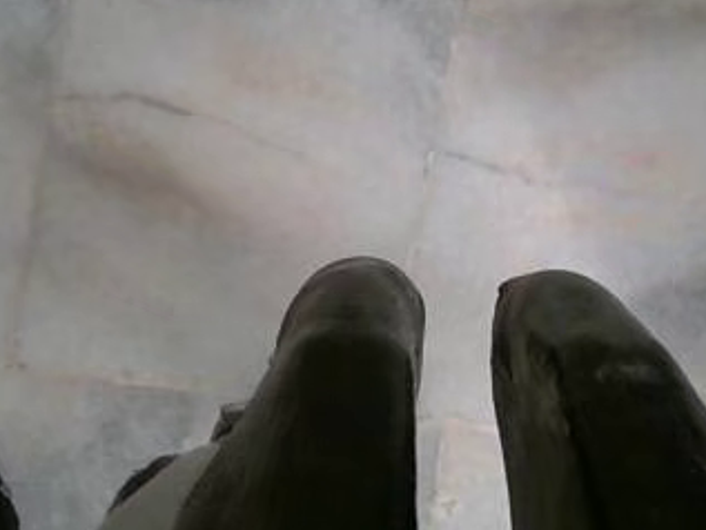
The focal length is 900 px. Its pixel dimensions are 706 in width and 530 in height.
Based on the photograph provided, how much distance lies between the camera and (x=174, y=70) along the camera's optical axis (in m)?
0.631

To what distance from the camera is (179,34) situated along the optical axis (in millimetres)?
631

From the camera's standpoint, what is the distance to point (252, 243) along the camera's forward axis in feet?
2.074

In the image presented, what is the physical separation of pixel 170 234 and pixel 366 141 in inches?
6.02

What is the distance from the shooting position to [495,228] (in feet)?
2.075

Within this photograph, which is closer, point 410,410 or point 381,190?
point 410,410

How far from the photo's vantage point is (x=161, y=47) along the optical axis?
631 millimetres

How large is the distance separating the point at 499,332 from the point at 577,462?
27 mm

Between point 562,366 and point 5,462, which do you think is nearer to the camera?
point 562,366

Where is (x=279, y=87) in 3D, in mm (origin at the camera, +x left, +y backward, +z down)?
(53, -630, -125)

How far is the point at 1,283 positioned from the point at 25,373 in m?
0.065

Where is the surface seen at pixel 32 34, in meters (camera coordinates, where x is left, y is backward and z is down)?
(0.227, -0.633, -0.163)

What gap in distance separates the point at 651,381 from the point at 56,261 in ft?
2.009

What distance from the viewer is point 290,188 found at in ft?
2.072

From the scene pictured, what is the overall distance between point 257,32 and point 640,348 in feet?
1.933

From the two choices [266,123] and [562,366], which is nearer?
[562,366]

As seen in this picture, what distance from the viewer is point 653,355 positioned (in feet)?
0.240

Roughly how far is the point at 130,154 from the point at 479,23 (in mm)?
264

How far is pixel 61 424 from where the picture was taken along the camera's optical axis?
2.086 feet

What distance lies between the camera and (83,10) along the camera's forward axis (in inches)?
24.86

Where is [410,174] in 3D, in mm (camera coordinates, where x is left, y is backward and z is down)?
(-40, -636, -65)
